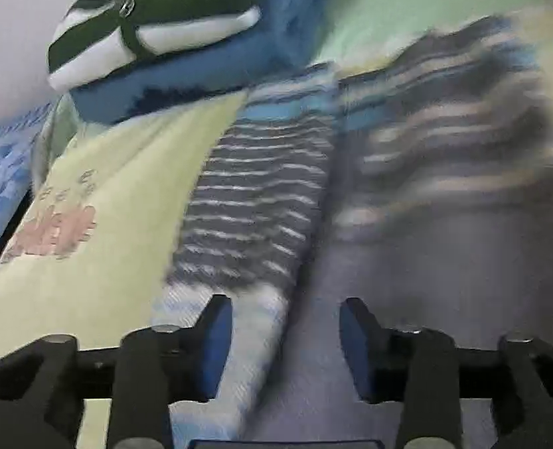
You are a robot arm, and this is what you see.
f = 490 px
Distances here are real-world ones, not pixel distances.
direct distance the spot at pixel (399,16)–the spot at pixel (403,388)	0.291 m
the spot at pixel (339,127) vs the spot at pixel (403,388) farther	the spot at pixel (339,127)
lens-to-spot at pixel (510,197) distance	0.172 m
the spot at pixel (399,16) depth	0.313 m
